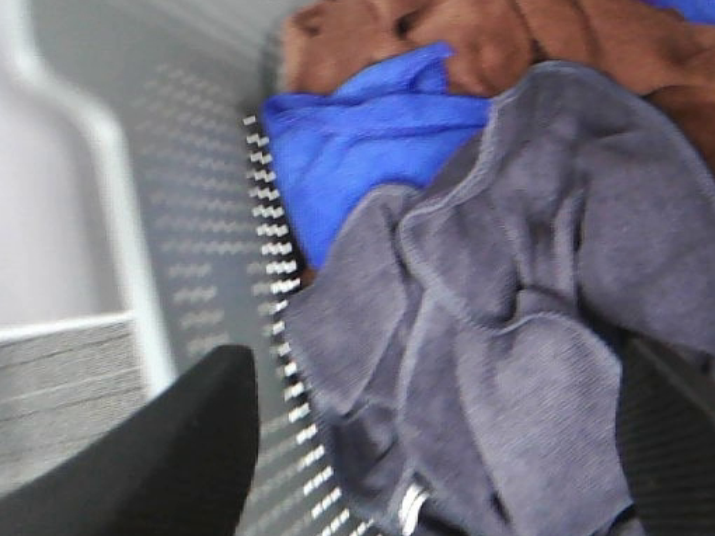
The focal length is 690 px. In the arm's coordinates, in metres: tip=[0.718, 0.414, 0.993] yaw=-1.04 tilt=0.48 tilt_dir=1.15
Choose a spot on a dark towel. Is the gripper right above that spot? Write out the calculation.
Dark towel: at (551, 324)
Going straight down, the gripper lands at: (546, 299)
Offset right in the picture ≈ 0.003 m
Offset up in the picture ≈ -0.010 m
Picture right, in the arm's axes = (cos(yaw), sin(yaw)) = (cos(-1.04), sin(-1.04)) = (0.506, -0.862)
Picture up, in the arm's axes = (-sin(yaw), cos(yaw)) = (0.862, 0.506)
Move = offset right * picture right + offset up * picture up = 0.003 * (0.506, -0.862) + (-0.010) * (0.862, 0.506) = (-0.007, -0.008) m
Goal = tip + move = (0.718, 0.414) + (-0.007, -0.008) = (0.711, 0.406) m
Length of the move = sqrt((-0.007)^2 + (-0.008)^2) = 0.011 m
Lined up (within 0.02 m)? 0.011 < 0.02, so yes
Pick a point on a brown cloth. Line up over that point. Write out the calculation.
Brown cloth: at (551, 17)
Going straight down, the gripper lands at: (546, 299)
Offset right in the picture ≈ -0.003 m
Offset up in the picture ≈ 0.128 m
Picture right, in the arm's axes = (cos(yaw), sin(yaw)) = (cos(-1.04), sin(-1.04)) = (0.506, -0.862)
Picture up, in the arm's axes = (-sin(yaw), cos(yaw)) = (0.862, 0.506)
Move = offset right * picture right + offset up * picture up = -0.003 * (0.506, -0.862) + 0.128 * (0.862, 0.506) = (0.109, 0.067) m
Goal = tip + move = (0.718, 0.414) + (0.109, 0.067) = (0.827, 0.481) m
Length of the move = sqrt(0.109^2 + 0.067^2) = 0.128 m
Lined up to begin with (within 0.02 m)? 0.128 >= 0.02, so no
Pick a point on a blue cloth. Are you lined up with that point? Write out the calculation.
Blue cloth: at (366, 143)
Going straight down, the gripper lands at: (546, 299)
Offset right in the picture ≈ -0.089 m
Offset up in the picture ≈ 0.068 m
Picture right, in the arm's axes = (cos(yaw), sin(yaw)) = (cos(-1.04), sin(-1.04)) = (0.506, -0.862)
Picture up, in the arm's axes = (-sin(yaw), cos(yaw)) = (0.862, 0.506)
Move = offset right * picture right + offset up * picture up = -0.089 * (0.506, -0.862) + 0.068 * (0.862, 0.506) = (0.014, 0.111) m
Goal = tip + move = (0.718, 0.414) + (0.014, 0.111) = (0.732, 0.525) m
Length of the move = sqrt(0.014^2 + 0.111^2) = 0.112 m
Lined up (within 0.02 m)? 0.112 >= 0.02, so no
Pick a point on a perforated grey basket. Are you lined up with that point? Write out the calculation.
Perforated grey basket: at (171, 117)
Going straight down, the gripper lands at: (546, 299)
Offset right in the picture ≈ -0.163 m
Offset up in the picture ≈ 0.076 m
Picture right, in the arm's axes = (cos(yaw), sin(yaw)) = (cos(-1.04), sin(-1.04)) = (0.506, -0.862)
Picture up, in the arm's axes = (-sin(yaw), cos(yaw)) = (0.862, 0.506)
Move = offset right * picture right + offset up * picture up = -0.163 * (0.506, -0.862) + 0.076 * (0.862, 0.506) = (-0.017, 0.179) m
Goal = tip + move = (0.718, 0.414) + (-0.017, 0.179) = (0.701, 0.593) m
Length of the move = sqrt((-0.017)^2 + 0.179^2) = 0.180 m
Lined up (within 0.02 m)? 0.180 >= 0.02, so no
